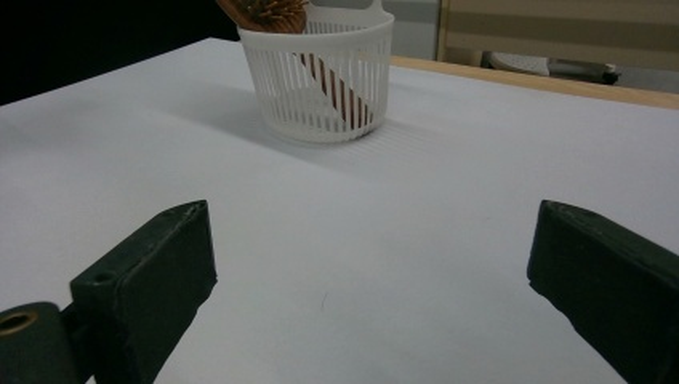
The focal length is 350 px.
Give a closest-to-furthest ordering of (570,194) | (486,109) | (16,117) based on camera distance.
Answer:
(570,194), (486,109), (16,117)

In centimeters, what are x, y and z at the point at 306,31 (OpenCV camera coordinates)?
(-3.2, -16.1, 34.8)

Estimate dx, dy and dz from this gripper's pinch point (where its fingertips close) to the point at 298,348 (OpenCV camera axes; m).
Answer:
(-0.028, 0.069, 0.054)

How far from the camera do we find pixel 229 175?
28.8cm

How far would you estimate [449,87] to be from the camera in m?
0.394

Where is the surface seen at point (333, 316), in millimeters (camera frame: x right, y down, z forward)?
(-2, 64, 178)

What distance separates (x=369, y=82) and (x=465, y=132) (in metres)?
0.100

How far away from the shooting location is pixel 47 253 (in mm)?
230

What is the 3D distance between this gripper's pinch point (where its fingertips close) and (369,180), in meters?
0.158

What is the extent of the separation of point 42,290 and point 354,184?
208 mm

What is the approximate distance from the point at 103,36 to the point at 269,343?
76.0cm

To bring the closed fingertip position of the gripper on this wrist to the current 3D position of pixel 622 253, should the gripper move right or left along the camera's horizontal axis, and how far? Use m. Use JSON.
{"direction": "right", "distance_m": 0.047}

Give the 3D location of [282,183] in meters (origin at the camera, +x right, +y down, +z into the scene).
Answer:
(-0.044, -0.007, 0.273)

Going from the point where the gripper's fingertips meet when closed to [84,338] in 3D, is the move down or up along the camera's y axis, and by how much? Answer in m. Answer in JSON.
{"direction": "down", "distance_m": 0.018}

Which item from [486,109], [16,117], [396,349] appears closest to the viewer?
[396,349]

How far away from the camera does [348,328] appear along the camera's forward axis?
0.173 meters

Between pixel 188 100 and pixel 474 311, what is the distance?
15.60 inches

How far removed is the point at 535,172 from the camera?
26.0 cm

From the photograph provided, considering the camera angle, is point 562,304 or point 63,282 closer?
point 562,304

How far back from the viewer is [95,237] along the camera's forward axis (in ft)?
0.784

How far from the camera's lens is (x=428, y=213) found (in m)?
0.233

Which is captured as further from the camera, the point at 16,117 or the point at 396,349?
the point at 16,117

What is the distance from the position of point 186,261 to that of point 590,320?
8.9 cm

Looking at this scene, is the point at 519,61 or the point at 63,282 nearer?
the point at 63,282

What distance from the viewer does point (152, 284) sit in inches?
2.55

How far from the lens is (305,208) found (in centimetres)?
24.7

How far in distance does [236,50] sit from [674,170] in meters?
0.576
